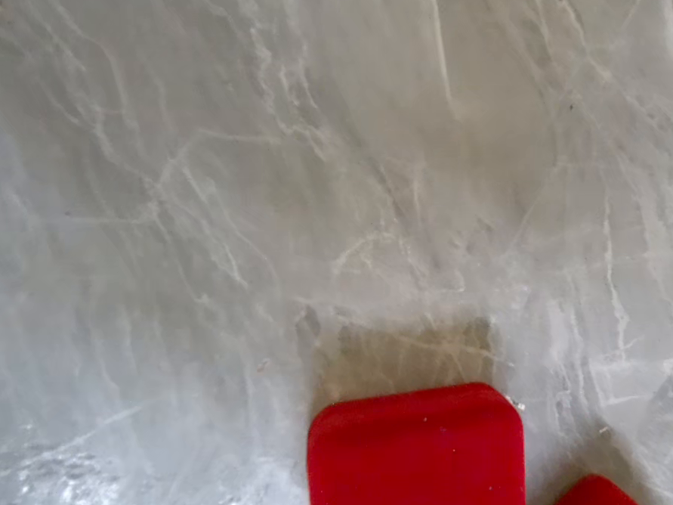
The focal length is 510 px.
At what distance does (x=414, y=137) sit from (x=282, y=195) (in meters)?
0.04

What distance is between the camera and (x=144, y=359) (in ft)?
0.48

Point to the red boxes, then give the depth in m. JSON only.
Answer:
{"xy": [414, 503], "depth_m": 0.128}

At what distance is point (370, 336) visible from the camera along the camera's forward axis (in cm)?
14.8

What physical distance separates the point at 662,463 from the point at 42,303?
0.635ft

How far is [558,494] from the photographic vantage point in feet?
0.50

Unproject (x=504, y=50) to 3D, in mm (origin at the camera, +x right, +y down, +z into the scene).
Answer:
(49, -55, 145)

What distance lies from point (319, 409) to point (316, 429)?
1.2 cm

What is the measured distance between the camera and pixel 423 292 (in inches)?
5.82

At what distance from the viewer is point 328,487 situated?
12.7cm

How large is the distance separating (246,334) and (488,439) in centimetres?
7.1

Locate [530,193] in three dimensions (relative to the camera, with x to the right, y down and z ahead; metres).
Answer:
(0.059, -0.017, 0.148)

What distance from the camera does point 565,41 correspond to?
5.73 inches

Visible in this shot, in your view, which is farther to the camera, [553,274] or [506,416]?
[553,274]

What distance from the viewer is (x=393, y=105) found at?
0.14 m

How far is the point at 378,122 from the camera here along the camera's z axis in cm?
14.4
